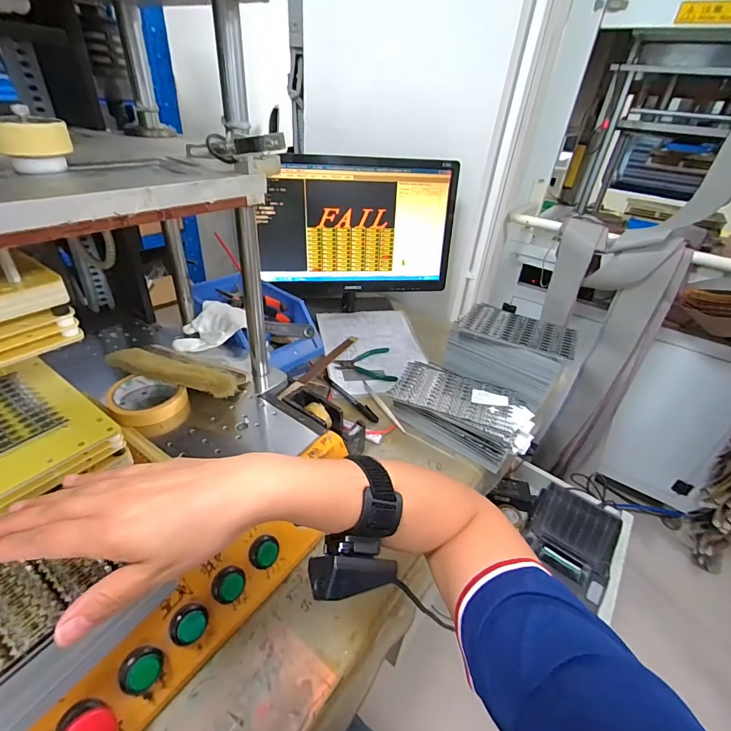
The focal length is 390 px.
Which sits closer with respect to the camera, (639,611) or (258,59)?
(639,611)

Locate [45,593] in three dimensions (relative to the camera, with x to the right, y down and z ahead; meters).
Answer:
(-0.220, 0.157, 0.268)

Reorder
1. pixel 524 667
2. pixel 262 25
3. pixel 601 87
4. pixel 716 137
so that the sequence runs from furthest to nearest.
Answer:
pixel 262 25 > pixel 601 87 > pixel 716 137 > pixel 524 667

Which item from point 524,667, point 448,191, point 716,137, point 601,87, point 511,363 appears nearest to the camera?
point 524,667

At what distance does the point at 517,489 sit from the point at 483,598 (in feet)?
1.846

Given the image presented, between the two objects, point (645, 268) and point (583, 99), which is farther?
point (583, 99)

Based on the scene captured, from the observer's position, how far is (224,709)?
1.127ft

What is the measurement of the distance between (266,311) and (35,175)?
1.693 ft

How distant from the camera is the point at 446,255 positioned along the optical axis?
0.900 meters

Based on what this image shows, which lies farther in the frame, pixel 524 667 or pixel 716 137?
pixel 716 137

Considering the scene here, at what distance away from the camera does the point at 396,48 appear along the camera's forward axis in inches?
33.25

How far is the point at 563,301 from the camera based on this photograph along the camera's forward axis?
39.68 inches

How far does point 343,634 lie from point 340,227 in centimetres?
71.7

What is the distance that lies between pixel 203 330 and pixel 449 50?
750mm

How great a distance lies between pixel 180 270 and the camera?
2.057 ft

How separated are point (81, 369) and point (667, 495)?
1726 mm

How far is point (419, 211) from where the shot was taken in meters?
0.846

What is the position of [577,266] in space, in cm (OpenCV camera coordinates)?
(52.7, -24.7, 97.1)

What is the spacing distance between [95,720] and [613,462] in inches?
66.94

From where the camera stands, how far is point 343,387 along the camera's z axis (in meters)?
0.731

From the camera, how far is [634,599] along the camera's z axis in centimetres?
119.2

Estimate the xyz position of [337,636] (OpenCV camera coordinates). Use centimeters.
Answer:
(-2.8, 27.5, 39.6)

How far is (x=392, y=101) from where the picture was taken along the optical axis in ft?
3.001
